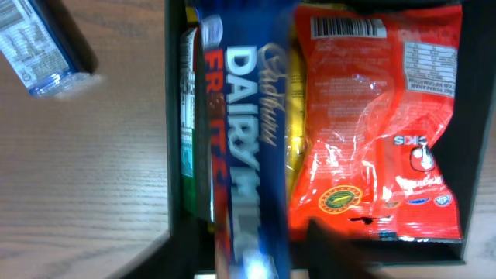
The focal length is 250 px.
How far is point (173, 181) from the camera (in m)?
0.166
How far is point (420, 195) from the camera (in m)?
0.170
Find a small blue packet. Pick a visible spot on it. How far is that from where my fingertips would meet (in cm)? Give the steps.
Where the fingertips would meet: at (247, 229), depth ~ 9.5 cm
Small blue packet: at (49, 70), depth ~ 17.6 cm
Ahead = object depth - fingertip depth = 17.6 - 9.5 = 8.1 cm
Right of the fingertips ~ -14.1 cm
Down from the fingertips ~ -8.3 cm
Distance = sqrt(ahead**2 + right**2 + down**2) = sqrt(8.1**2 + (-14.1)**2 + (-8.3)**2) = 18.3 cm
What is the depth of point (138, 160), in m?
0.216
